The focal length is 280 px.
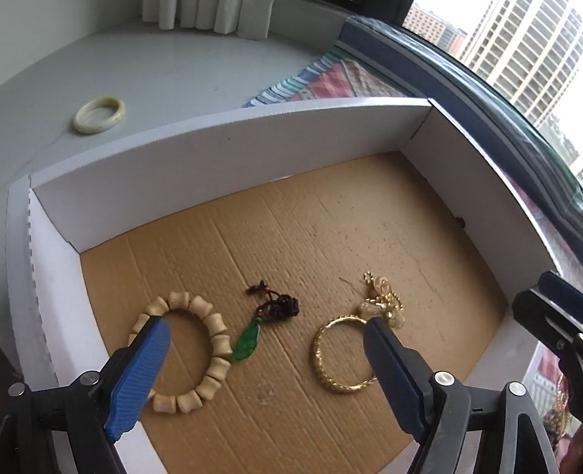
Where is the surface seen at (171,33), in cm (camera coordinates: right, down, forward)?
(-26.1, -47.3, 48.7)

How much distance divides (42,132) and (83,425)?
0.421m

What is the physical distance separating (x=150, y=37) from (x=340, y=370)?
0.701 m

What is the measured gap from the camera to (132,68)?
38.1 centimetres

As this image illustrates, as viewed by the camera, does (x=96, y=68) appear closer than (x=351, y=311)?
No

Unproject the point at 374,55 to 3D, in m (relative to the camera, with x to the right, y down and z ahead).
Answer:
(0.193, -0.399, 0.517)

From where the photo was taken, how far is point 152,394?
6.30 inches

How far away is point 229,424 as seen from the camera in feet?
0.560

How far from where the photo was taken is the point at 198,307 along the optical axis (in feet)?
0.660

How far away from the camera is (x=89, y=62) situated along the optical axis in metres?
0.374

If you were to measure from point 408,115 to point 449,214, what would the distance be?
0.494ft

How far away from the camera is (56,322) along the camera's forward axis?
10.6cm

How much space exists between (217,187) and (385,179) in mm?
222

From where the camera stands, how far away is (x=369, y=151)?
0.364 meters

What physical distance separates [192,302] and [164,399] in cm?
7.7

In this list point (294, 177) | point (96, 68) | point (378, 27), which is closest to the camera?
point (294, 177)

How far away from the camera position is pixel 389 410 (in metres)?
0.205

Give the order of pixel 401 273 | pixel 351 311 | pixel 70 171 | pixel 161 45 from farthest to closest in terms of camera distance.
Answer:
pixel 161 45, pixel 401 273, pixel 351 311, pixel 70 171

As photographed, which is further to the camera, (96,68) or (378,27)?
(378,27)

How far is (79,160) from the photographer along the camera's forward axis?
14.2 centimetres

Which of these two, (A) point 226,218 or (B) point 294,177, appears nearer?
(A) point 226,218

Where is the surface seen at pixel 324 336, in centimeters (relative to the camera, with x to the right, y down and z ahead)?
(2.9, 8.2, 22.7)

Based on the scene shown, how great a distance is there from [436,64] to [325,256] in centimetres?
52.4
